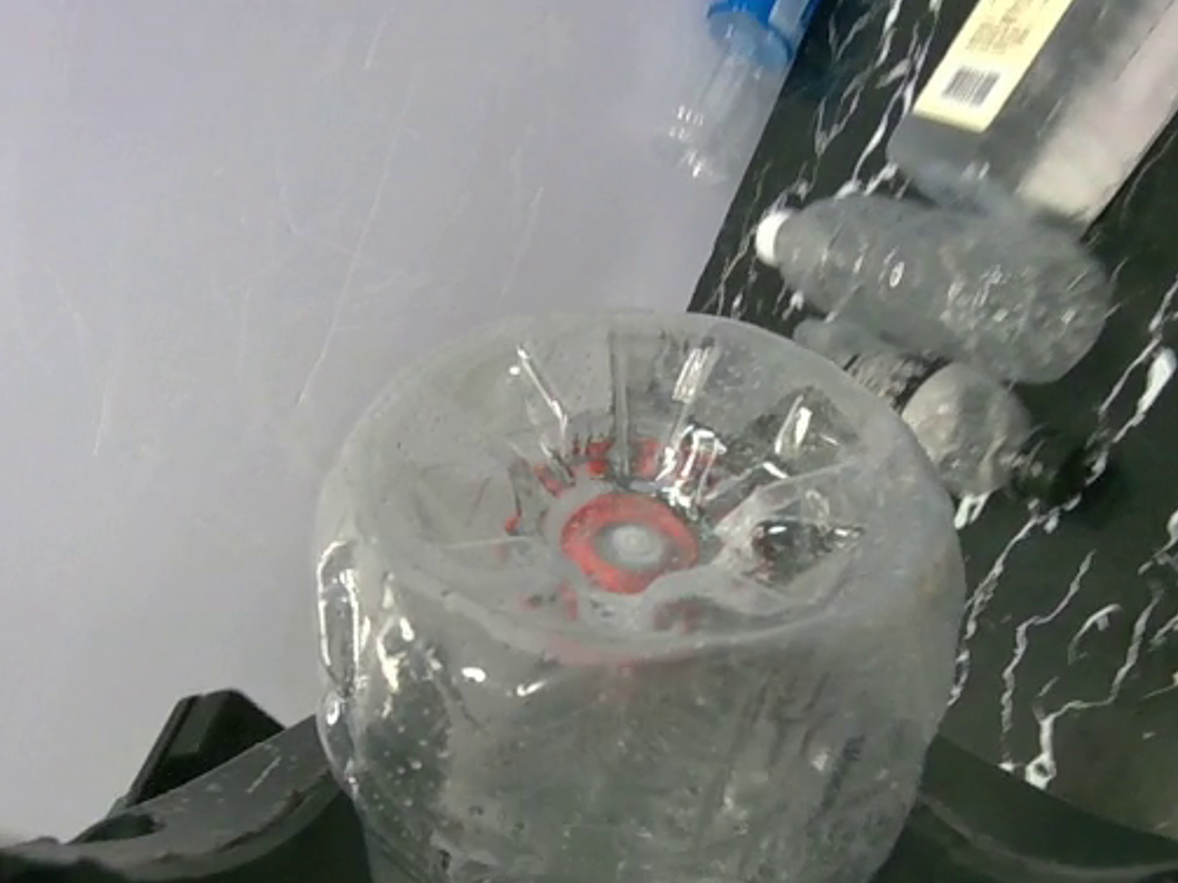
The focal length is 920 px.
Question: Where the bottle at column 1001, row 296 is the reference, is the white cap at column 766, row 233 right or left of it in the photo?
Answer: left

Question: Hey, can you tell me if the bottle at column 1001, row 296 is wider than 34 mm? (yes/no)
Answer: yes

